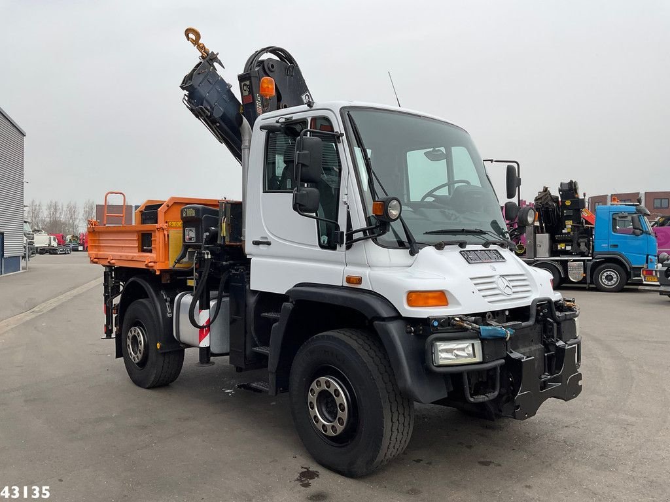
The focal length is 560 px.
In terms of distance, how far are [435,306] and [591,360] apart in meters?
5.11

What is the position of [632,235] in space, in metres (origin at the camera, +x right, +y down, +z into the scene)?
(8.84, -0.46, 16.66)

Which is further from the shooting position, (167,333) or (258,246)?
(167,333)

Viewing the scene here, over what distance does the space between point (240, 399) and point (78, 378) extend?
7.48ft

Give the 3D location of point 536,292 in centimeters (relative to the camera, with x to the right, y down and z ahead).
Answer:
(151, 31, 421)

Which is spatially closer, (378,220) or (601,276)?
(378,220)

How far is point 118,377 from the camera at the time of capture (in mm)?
6863

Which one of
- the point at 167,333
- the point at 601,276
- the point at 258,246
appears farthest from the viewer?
the point at 601,276

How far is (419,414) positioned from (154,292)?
10.1 ft

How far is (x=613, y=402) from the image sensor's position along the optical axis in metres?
5.77

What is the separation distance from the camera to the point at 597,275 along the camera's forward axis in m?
17.2

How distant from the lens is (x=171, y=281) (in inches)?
241

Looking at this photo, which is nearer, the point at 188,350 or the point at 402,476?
the point at 402,476

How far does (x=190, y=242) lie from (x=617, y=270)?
591 inches

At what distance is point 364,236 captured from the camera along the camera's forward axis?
12.7 ft

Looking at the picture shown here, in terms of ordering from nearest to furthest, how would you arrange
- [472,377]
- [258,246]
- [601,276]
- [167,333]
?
[472,377] < [258,246] < [167,333] < [601,276]

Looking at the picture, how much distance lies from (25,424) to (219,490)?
2.43 metres

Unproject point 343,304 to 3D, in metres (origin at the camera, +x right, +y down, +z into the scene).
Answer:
(0.06, 0.37, 3.86)

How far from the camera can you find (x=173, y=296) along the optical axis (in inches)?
240

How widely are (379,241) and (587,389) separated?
383 centimetres

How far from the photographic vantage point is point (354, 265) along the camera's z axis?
157 inches

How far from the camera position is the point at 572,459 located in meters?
4.27

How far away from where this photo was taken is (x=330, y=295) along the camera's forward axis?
3975mm
